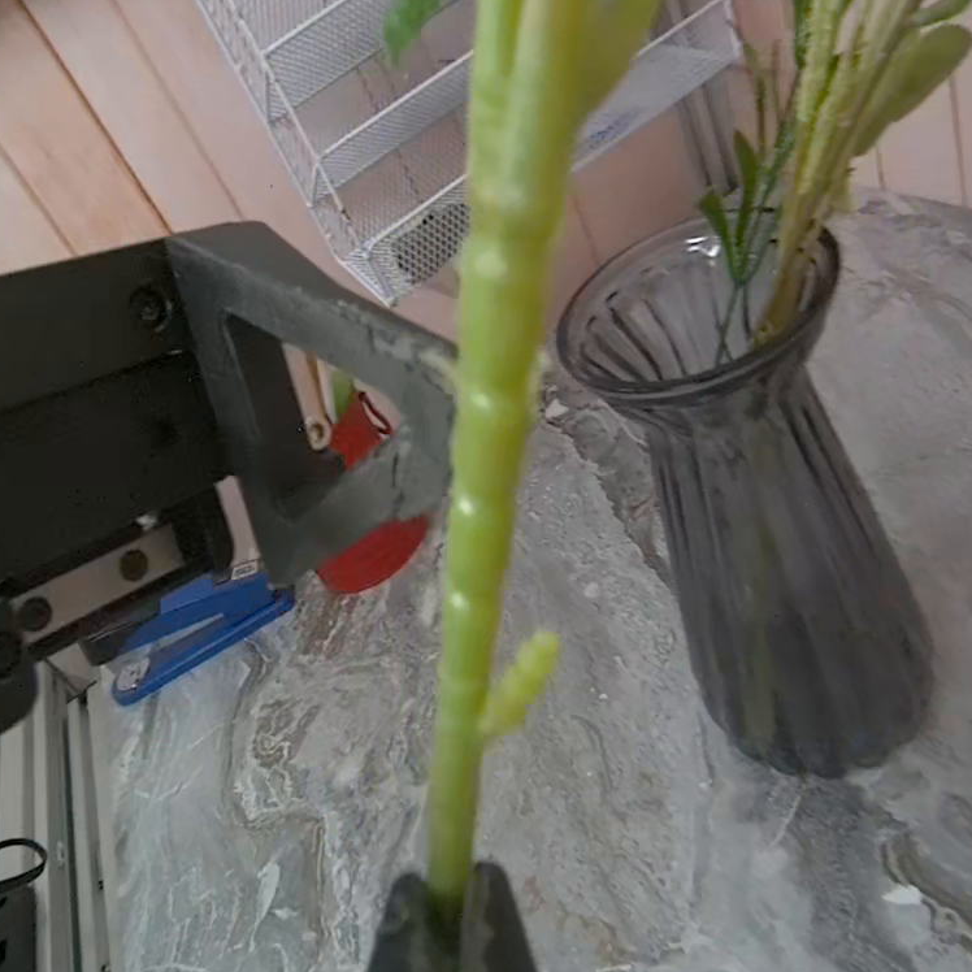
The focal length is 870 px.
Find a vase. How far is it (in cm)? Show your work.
Position in the image: (794, 593)
Opposite edges: (680, 227), (808, 773)
Size in pixels = sqrt((808 - 680)^2 + (773 - 227)^2) = 561 px
Real size ≈ 22.1 cm
Distance = focal length * real size / size in pixels = 870 * 22.1 / 561 = 34.3 cm
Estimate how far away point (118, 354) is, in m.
0.151
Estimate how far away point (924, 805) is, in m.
0.357
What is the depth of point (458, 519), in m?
0.082
